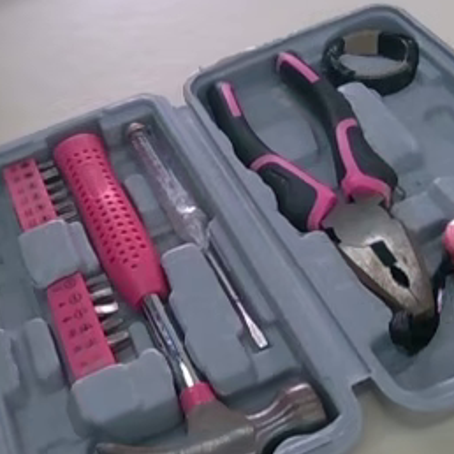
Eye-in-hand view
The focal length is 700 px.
If a flashlight at the hammer at column 224, row 442 were aimed straight at the pink perforated handle at column 127, row 252, which way across the photo would its beam point, right or left?

left

Where would you grab the pink perforated handle at column 127, row 252, its left or right side, to pull it out toward the nearest side edge of the image?

left

Which side of the pliers at column 373, row 240 is the inner side, facing the hammer at column 224, row 442, in the image, right or left?

left

If you scatter-plot the objects' pixel coordinates on matplotlib's default y-up axes without inverting them, which of the hammer at column 224, row 442 or the pliers at column 373, row 240 is plotted lower?

the pliers

